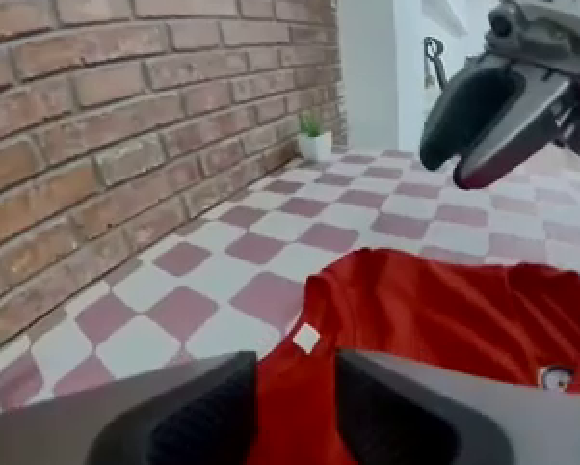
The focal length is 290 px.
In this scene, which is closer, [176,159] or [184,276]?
[184,276]

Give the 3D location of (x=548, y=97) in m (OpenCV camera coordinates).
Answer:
(0.156, -0.080, 0.130)

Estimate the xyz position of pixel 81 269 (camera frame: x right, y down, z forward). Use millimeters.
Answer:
(-302, 57, 377)

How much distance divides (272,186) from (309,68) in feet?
1.278

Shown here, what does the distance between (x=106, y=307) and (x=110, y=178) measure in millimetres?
184

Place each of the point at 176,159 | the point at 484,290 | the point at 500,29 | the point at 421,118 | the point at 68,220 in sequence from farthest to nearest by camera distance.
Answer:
the point at 421,118 > the point at 176,159 > the point at 68,220 > the point at 484,290 > the point at 500,29

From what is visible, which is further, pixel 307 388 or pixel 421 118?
pixel 421 118

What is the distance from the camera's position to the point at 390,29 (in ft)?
2.477

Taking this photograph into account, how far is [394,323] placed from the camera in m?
0.263

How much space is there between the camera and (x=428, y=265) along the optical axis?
1.010ft

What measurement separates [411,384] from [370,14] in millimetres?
1018

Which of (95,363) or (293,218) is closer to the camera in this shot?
(95,363)

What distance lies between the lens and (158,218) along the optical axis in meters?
0.474

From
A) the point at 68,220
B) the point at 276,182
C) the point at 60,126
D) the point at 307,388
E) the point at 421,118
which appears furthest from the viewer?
the point at 421,118

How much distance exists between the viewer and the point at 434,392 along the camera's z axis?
6.6 cm

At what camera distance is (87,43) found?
308 mm

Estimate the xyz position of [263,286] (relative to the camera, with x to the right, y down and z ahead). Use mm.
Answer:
(-33, 66, 356)

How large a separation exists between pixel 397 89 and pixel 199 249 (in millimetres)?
796

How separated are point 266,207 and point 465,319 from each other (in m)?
0.381

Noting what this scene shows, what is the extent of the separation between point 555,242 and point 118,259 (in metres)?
0.654

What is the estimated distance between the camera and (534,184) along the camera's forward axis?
48.1 centimetres

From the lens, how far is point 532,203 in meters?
0.423

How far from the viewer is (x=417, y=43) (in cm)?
95.5
